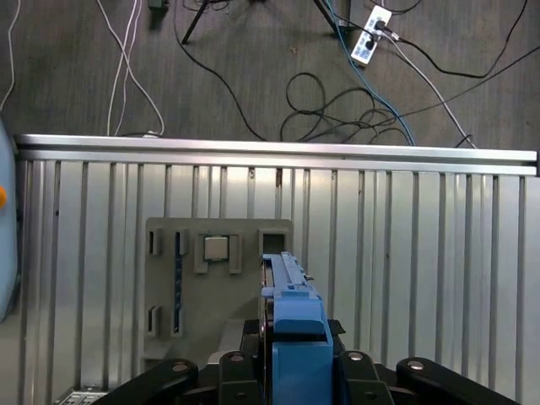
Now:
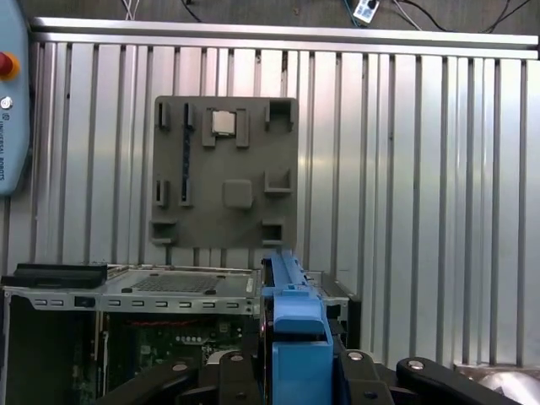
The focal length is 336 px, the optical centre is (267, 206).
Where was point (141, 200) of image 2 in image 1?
[133, 323]
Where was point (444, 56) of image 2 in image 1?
[441, 173]
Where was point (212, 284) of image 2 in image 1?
out of view
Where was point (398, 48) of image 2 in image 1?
[395, 165]
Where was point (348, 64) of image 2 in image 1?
[343, 181]
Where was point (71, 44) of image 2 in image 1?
[60, 161]
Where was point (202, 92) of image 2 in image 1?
[195, 211]
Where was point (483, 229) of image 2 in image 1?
[481, 349]
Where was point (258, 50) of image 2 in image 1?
[251, 167]
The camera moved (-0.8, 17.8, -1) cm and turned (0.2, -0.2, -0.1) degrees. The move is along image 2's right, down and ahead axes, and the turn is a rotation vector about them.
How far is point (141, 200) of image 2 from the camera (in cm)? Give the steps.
In image 1: (133, 323)
Lens distortion: small
Corrected for the turn = (133, 323) rotated by (-0.2, 0.2, 0.1) degrees = (134, 324)
Disparity in y = 324 - 200 = 124 px
Pixels from centre = 324 - 206 = 118 px
Depth = (focal length * move down - pixels from centre * move ahead) / disparity = (336 * 17.8 - 118 * (-1)) / 124 = (5980.8 - (-118)) / 124 = 6098.8 / 124 = 49.2 cm
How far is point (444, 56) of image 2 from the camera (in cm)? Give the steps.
In image 1: (441, 173)
Lens distortion: small
Corrected for the turn = (441, 173) rotated by (-0.2, 0.2, 0.1) degrees = (442, 174)
Disparity in y = 174 - 56 = 118 px
Pixels from centre = 174 - 206 = -32 px
Depth = (focal length * move down - pixels from centre * move ahead) / disparity = (336 * 17.8 - (-32) * (-1)) / 118 = (5980.8 - 32) / 118 = 5948.8 / 118 = 50.4 cm
